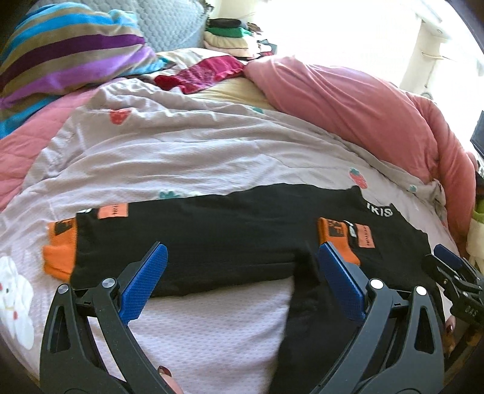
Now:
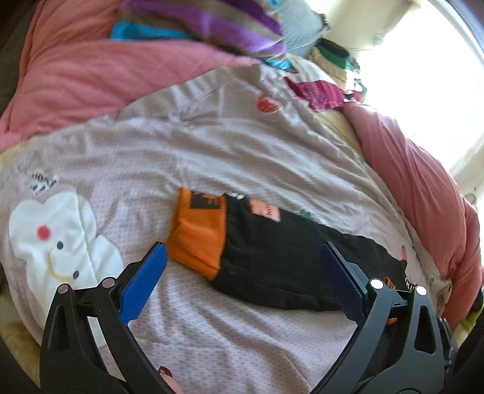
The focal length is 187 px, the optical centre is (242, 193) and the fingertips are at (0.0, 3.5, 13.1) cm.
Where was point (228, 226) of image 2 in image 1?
[78, 238]
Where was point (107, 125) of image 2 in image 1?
[12, 203]
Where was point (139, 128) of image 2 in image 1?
[27, 194]
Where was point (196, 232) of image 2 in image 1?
[56, 250]
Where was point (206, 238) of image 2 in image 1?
[62, 253]
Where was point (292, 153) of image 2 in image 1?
[149, 144]
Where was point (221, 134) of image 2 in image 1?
[77, 166]
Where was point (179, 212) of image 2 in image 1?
[50, 241]
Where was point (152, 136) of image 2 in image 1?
[36, 195]
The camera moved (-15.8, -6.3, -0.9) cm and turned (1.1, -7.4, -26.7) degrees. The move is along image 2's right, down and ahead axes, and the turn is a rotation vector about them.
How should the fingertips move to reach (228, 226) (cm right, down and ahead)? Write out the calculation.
In image 1: (78, 238)
Lens distortion: too large to triangulate
Depth by eye ≈ 18.0 cm
Right of the camera = (x − centre x) × depth ÷ focal length = (228 − 242) × 18.0 ÷ 187 = -1.3 cm
Down from the camera = (y − centre y) × depth ÷ focal length = (226 − 193) × 18.0 ÷ 187 = 3.2 cm
From the fingertips = (right, down, depth) − fingertips = (-1.3, 3.2, 18.0) − (0.0, 3.5, 13.1) = (-1.3, -0.3, 4.9) cm
Between the fingers? no
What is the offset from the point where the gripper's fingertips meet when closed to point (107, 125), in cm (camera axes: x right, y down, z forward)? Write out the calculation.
In image 1: (12, 203)
Lens distortion: too large to triangulate
Depth by eye ≈ 16.4 cm
Right of the camera ≈ -15.6 cm
Down from the camera ≈ -7.8 cm
From the fingertips = (right, down, depth) − fingertips = (-15.6, -7.8, 16.4) − (0.0, 3.5, 13.1) = (-15.6, -11.3, 3.3) cm
Between the fingers? no
